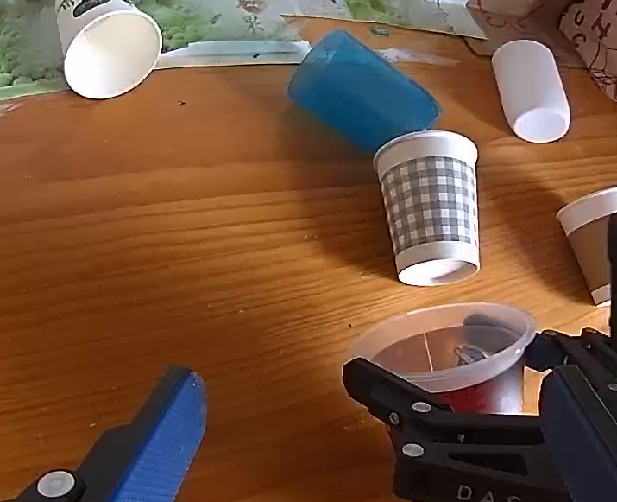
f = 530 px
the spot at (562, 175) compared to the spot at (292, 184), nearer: the spot at (292, 184)
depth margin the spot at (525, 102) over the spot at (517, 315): 16.5 cm
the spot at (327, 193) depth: 36.7 cm
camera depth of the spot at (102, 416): 26.0 cm
